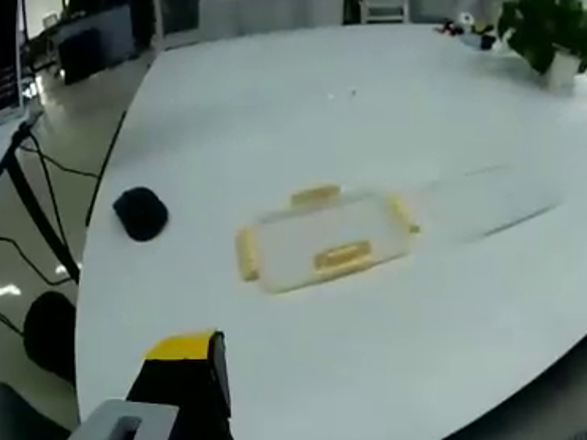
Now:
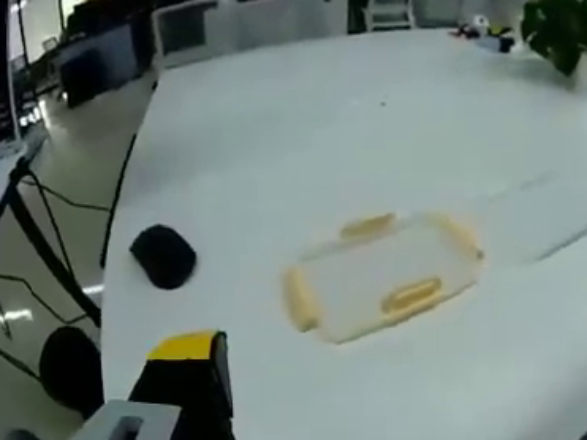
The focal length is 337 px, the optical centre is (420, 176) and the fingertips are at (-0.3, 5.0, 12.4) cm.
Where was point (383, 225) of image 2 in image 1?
[328, 197]
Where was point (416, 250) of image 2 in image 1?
[356, 221]
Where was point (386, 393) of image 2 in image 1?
[308, 340]
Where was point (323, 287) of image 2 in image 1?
[267, 246]
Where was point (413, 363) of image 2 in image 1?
[336, 316]
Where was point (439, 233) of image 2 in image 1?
[379, 208]
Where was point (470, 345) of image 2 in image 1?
[391, 307]
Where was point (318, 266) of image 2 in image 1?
[268, 228]
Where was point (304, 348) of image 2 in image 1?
[245, 296]
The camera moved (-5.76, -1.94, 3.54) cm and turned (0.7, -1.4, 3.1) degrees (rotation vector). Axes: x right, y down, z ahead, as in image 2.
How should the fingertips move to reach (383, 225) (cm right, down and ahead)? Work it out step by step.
In image 1: (328, 197)
Lens distortion: small
Corrected for the turn = (328, 197) rotated by (-0.7, 1.4, -3.1) degrees = (338, 206)
Parallax in x = 338 − 383 = -45 px
Pixels from centre = 338 − 420 = -82 px
Depth = (focal length × move right − pixels from centre × move ahead) / parallax = (337 × (-5.76) − (-82) × 3.54) / (-45) = (-1941.12 − (-290.28)) / (-45) = -1650.84 / (-45) = 36.7 cm
Right of the camera = (x − centre x) × depth / focal length = (383 − 420) × 36.7 / 337 = -4.0 cm
Down from the camera = (y − centre y) × depth / focal length = (225 − 176) × 36.7 / 337 = 5.3 cm
From the fingertips = (right, down, depth) − fingertips = (-4.0, 5.3, 36.7) − (-0.3, 5.0, 12.4) = (-3.7, 0.3, 24.3) cm
If I closed now, would that point be between the fingertips? no
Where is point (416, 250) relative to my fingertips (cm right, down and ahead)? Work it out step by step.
In image 1: (356, 221)
Lens distortion: small
Corrected for the turn = (356, 221) rotated by (-0.7, 1.4, -3.1) degrees = (367, 228)
Parallax in x = 367 − 416 = -49 px
Pixels from centre = 367 − 420 = -53 px
Depth = (focal length × move right − pixels from centre × move ahead) / parallax = (337 × (-5.76) − (-53) × 3.54) / (-49) = (-1941.12 − (-187.62)) / (-49) = -1753.5 / (-49) = 35.8 cm
Right of the camera ≈ -0.3 cm
Down from the camera ≈ 8.0 cm
From the fingertips = (right, down, depth) − fingertips = (-0.3, 8.0, 35.8) − (-0.3, 5.0, 12.4) = (0.0, 3.0, 23.4) cm
If I closed now, would that point be between the fingertips? no
